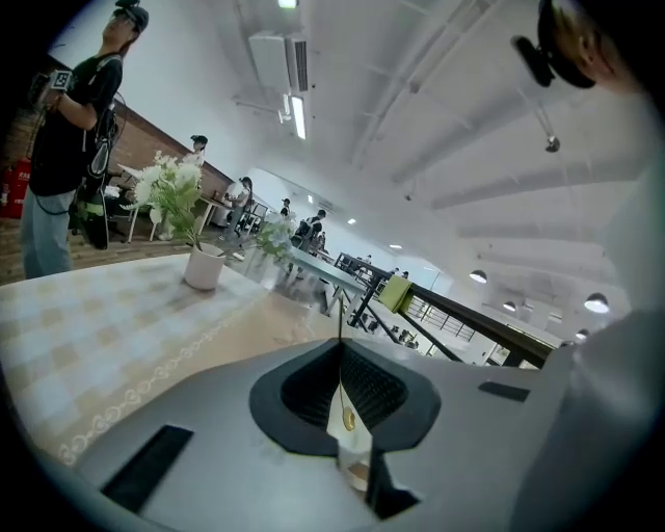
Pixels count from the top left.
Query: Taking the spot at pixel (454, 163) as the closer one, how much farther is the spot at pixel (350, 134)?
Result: 0.55 meters
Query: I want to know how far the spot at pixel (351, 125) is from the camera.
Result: 2.51 meters
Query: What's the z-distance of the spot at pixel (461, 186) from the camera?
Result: 2.69 meters
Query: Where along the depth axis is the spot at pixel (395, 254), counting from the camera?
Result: 4.89 meters
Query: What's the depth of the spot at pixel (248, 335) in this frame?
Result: 0.26 meters
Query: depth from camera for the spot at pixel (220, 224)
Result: 3.93 meters
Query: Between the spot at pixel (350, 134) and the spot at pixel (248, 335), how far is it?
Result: 3.90 meters
